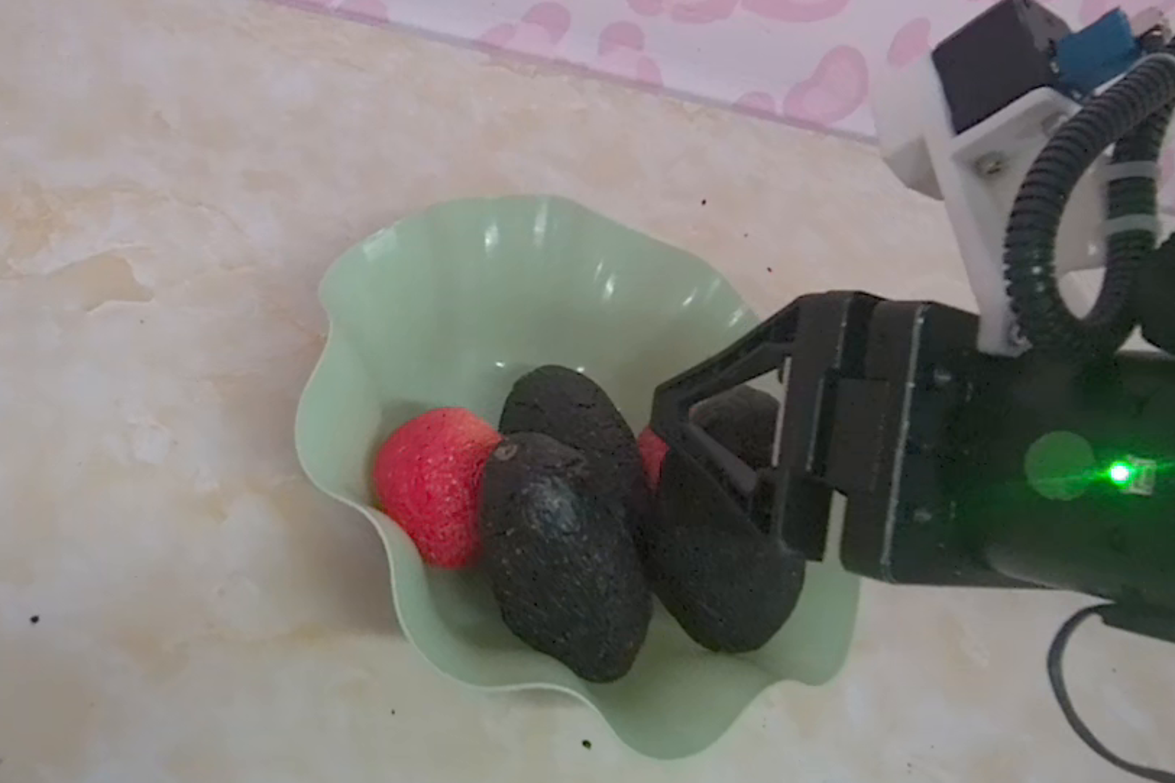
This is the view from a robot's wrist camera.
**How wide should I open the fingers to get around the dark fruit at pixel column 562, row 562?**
Approximately 5.0 centimetres.

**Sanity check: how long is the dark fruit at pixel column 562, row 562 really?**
Probably 8.4 centimetres.

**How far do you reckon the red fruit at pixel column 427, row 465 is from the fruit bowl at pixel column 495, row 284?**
Somewhere around 11.2 centimetres.

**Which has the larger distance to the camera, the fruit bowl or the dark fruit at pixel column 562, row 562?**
Probably the fruit bowl.

